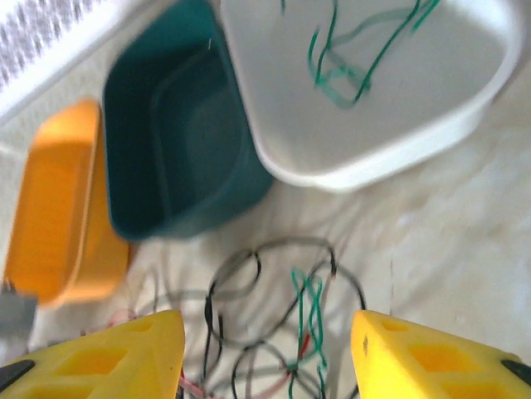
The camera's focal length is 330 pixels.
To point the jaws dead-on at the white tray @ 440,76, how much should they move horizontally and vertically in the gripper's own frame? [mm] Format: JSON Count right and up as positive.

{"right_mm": 129, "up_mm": 52}

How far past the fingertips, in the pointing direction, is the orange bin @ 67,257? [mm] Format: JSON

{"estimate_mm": 294}

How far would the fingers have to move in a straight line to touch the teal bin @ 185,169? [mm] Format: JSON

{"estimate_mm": 288}

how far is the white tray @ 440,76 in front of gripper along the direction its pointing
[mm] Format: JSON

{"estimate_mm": 186}

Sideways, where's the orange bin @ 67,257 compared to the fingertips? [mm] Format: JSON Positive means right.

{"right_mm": -267}

